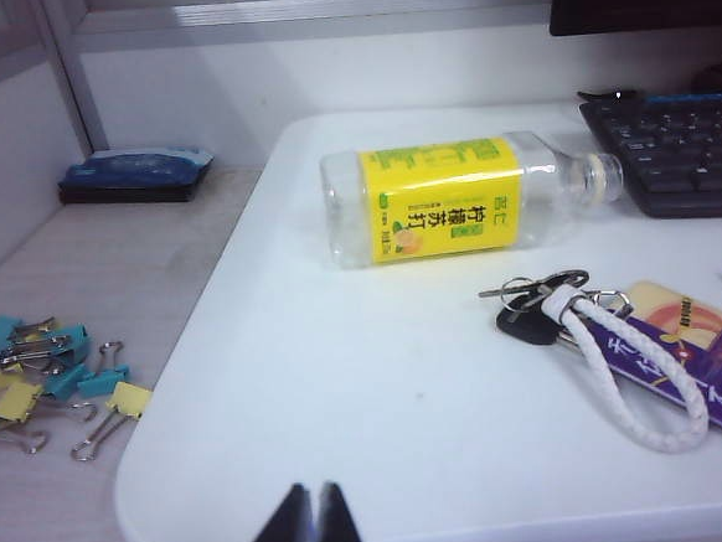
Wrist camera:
Q1. Give me the range from the camera to the point at (354, 342).
A1. 10.8 inches

Q2. I need to know which is nearer the camera, the point at (122, 70) or the point at (582, 259).
A2. the point at (582, 259)

Q3. Distance between the point at (122, 70) and the point at (277, 109) please
A3. 6.2 inches

Q4. Find the depth of the point at (173, 506).
A4. 8.1 inches

Q5. What's the camera's distance to the point at (375, 57)?
A5. 21.7 inches

Q6. Does the point at (277, 109) fall at a range of less than 10 inches from the camera? (Y/N)
A6. N

Q7. At what distance from the camera does the point at (185, 329) appear?
A7. 11.6 inches

